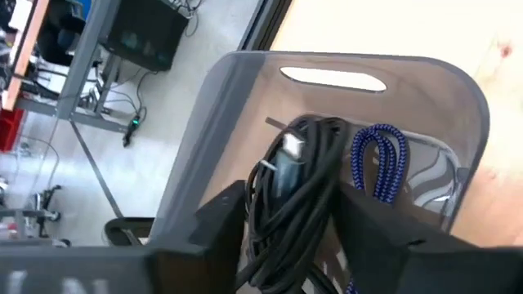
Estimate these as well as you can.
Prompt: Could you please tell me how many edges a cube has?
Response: Twelve edges

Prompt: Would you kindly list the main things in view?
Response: Translucent bin, black cable, blue cord, gripper fingers, table

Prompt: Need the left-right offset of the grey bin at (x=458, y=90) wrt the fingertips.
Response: right by 102 mm

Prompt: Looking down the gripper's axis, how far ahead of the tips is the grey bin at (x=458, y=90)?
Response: ~58 mm

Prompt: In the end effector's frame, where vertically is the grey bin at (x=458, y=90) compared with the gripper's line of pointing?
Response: up by 36 mm

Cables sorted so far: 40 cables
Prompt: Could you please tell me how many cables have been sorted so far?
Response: So far, 40 cables have been sorted.

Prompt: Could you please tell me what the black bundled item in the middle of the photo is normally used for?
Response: Carrying power or data

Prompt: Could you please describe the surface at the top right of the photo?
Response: A light wooden tabletop

